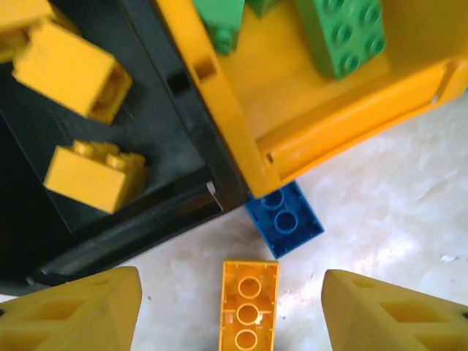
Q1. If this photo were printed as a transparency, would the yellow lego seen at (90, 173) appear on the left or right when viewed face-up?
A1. Left.

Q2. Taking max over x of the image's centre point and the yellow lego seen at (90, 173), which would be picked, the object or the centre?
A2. The centre.

